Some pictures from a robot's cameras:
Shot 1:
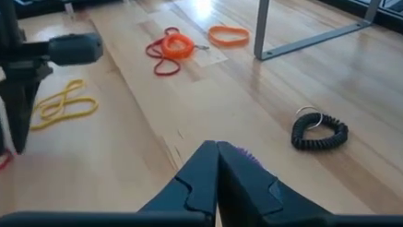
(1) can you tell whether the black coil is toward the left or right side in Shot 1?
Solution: Right.
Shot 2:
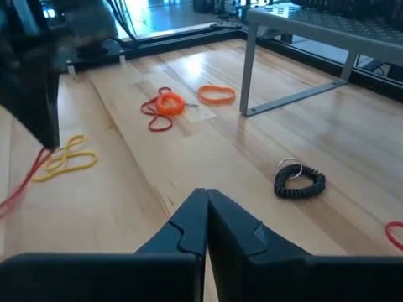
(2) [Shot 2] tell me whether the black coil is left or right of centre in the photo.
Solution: Right.
